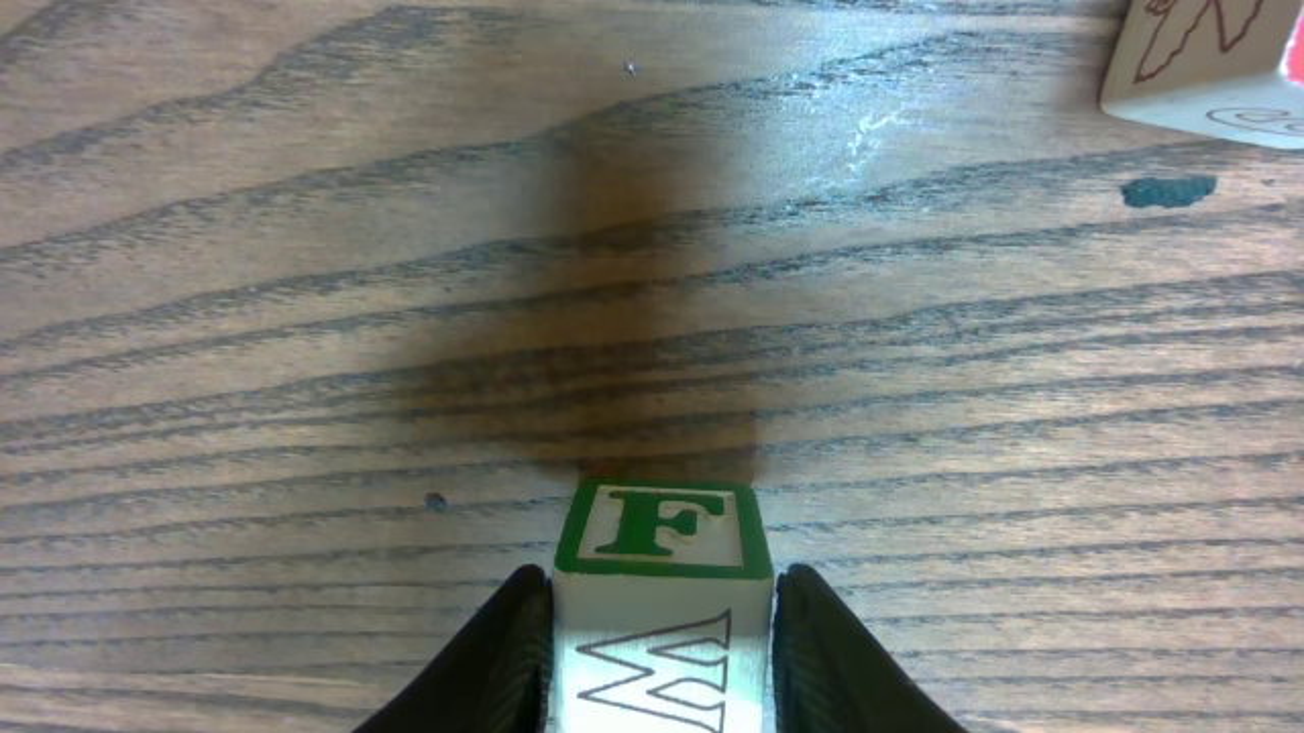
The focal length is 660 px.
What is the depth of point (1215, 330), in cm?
10.5
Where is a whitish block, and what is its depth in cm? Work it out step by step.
Location: (663, 579)
Endpoints: (557, 606), (769, 606)
Apparent span = 769 - 557 = 212 px
Physical span ≈ 2.7 cm
Distance from the camera = focal length × physical span / apparent span = 660 × 2.7 / 212 = 8.4 cm
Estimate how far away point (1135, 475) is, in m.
0.11
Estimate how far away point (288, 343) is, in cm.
11.0
